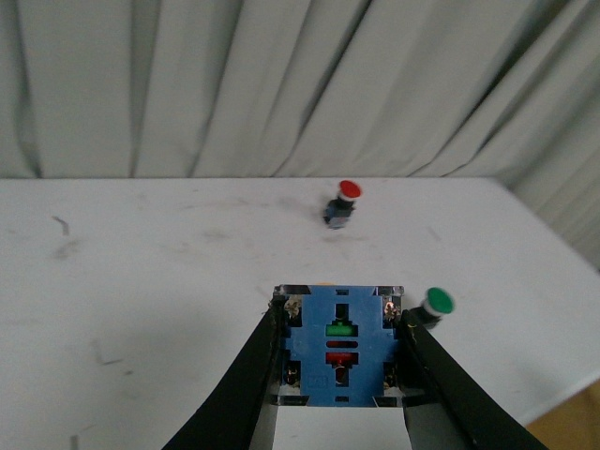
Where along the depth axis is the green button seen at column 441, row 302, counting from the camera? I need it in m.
It's 0.454 metres away.
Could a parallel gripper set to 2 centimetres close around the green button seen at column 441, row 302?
Nope.
